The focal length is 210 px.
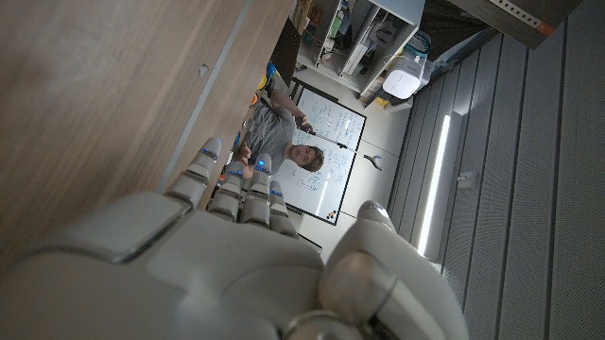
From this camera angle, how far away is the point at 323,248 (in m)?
2.40

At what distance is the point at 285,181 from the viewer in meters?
2.08
